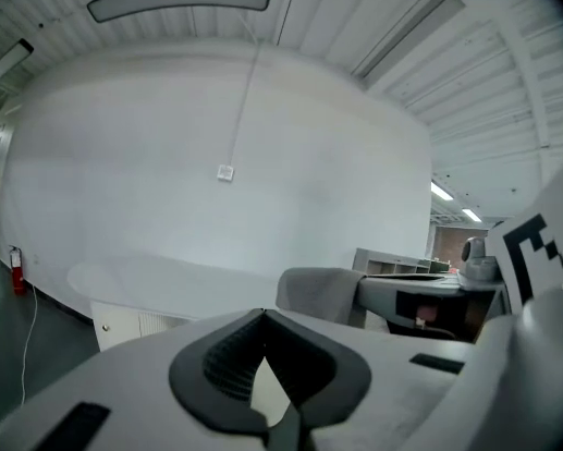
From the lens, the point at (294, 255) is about 106.4 cm away.
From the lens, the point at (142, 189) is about 80.6 cm away.
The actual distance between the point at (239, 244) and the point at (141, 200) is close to 68.7 cm.
